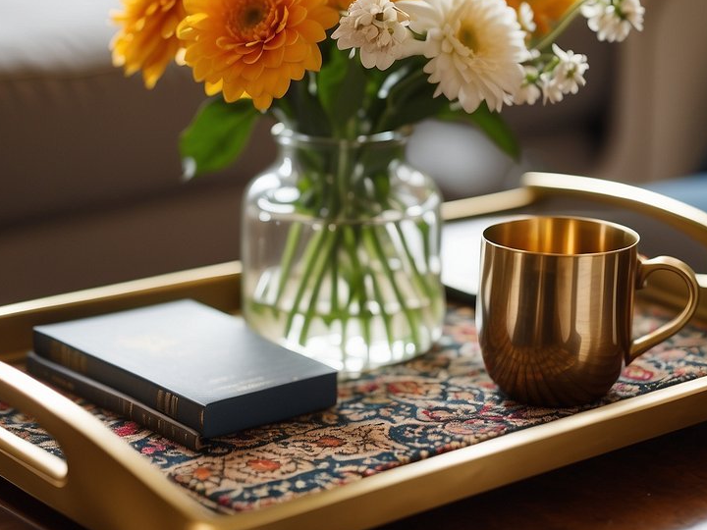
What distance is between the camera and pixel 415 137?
2154 millimetres

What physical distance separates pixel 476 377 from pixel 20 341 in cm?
32

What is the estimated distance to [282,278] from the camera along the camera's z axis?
2.84 ft

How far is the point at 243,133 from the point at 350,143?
0.34ft

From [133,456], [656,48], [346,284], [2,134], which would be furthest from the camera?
[656,48]

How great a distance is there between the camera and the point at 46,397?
2.17 ft

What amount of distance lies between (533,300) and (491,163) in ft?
4.76

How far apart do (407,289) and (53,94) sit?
30.9 inches

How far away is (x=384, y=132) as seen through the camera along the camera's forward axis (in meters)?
0.85

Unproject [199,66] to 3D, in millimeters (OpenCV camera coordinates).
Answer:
(-90, -117, 737)

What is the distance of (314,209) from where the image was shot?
2.80 ft

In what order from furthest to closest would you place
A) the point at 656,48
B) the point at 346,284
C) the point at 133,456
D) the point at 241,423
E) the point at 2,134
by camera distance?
the point at 656,48 → the point at 2,134 → the point at 346,284 → the point at 241,423 → the point at 133,456

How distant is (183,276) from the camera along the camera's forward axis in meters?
0.98

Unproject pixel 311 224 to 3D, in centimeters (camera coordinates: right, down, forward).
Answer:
(-3, -3, 85)

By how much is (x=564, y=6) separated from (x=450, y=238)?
29 cm

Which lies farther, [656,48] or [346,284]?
[656,48]

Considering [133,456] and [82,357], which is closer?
[133,456]

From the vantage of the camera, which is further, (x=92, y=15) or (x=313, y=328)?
(x=92, y=15)

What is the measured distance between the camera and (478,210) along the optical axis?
1.17 meters

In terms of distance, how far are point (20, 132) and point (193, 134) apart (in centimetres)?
65

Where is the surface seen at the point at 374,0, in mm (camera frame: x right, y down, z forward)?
(12, -147, 701)

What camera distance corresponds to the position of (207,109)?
88 cm

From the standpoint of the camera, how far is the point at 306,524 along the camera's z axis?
0.59 m
